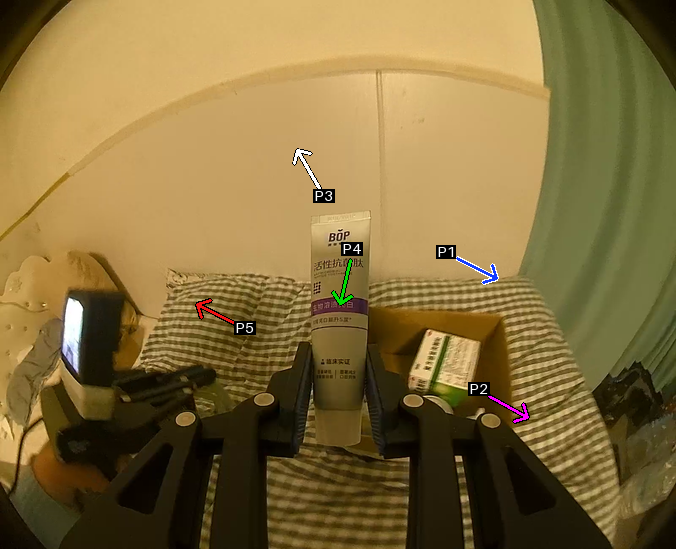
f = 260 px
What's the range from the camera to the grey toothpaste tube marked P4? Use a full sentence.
The distance from the camera to the grey toothpaste tube marked P4 comes out to 11.1 centimetres.
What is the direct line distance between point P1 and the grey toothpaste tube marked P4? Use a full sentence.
The straight-line distance between point P1 and the grey toothpaste tube marked P4 is 51.4 centimetres.
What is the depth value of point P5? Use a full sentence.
The distance from the camera to point P5 comes out to 47.3 centimetres.
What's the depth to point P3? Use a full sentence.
From the viewpoint of this photo, point P3 is 39.6 centimetres away.
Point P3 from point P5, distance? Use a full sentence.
Measured in 3D, the distance from point P3 to point P5 is 35.1 centimetres.
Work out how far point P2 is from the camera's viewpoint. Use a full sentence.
Point P2 has a depth from the camera of 26.1 centimetres.
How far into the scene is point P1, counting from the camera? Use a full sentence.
The distance between the lens and point P1 is 49.4 centimetres.
